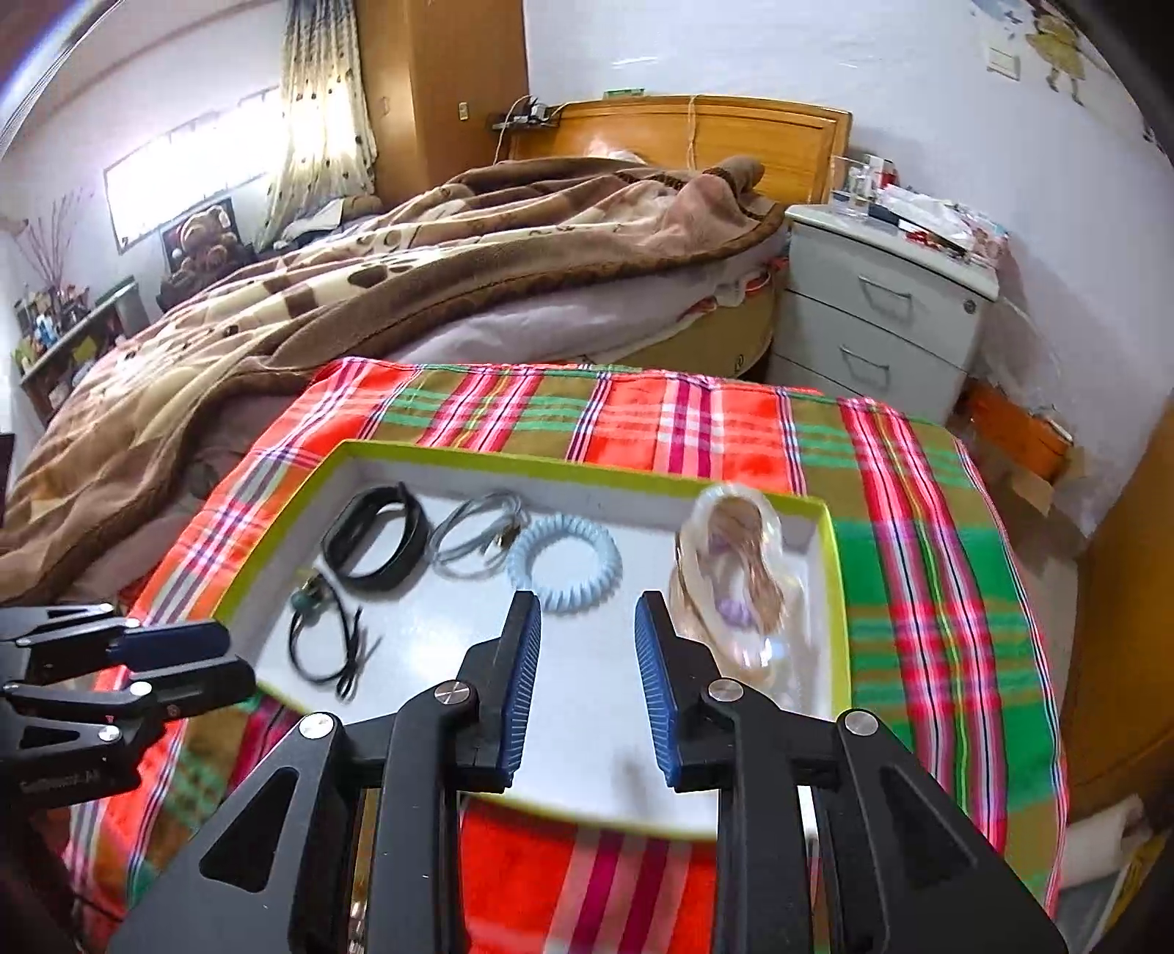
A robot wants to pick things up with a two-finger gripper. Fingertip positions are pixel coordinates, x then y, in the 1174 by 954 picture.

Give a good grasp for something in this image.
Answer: [[596, 856], [611, 790]]

